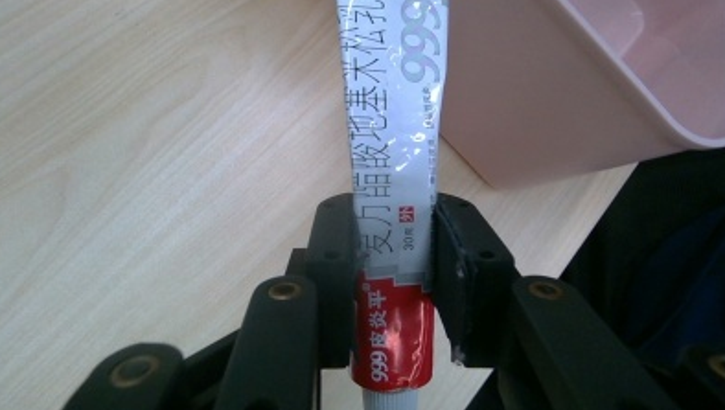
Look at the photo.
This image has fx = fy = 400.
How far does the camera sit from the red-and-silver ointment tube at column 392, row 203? 9.4 centimetres
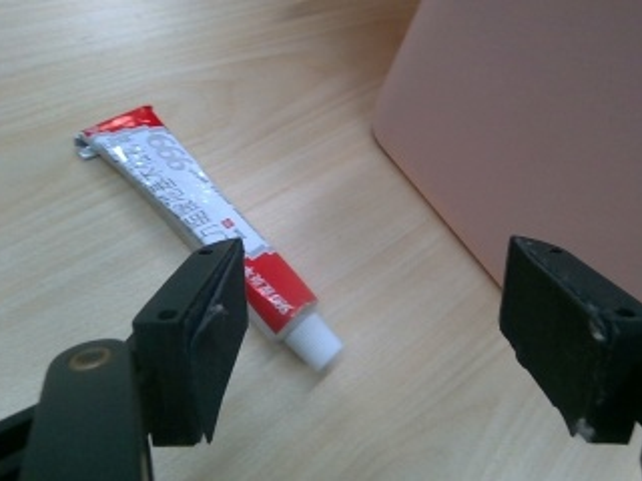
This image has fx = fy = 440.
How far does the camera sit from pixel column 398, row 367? 16.9 centimetres
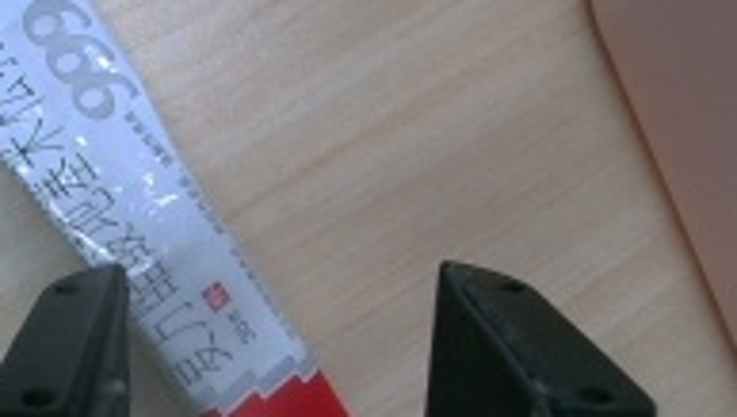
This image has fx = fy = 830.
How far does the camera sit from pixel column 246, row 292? 11.9 centimetres
